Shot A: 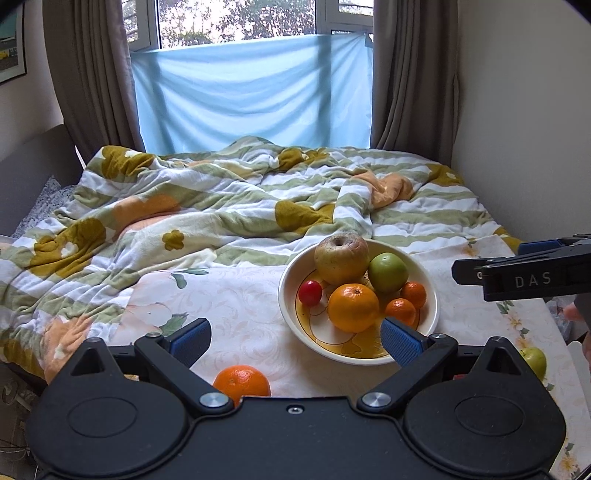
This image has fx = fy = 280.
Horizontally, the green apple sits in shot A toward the right.
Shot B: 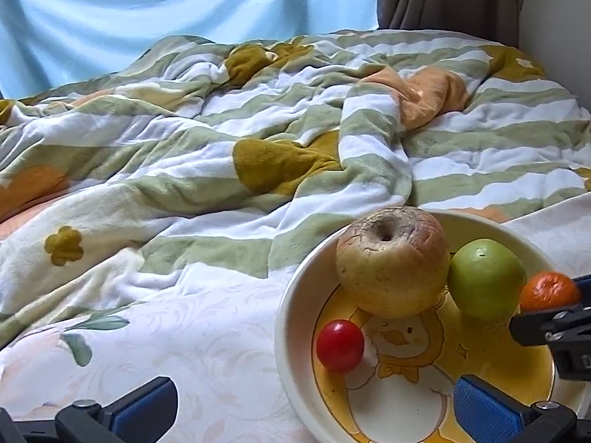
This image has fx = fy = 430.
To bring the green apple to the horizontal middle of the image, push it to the left.
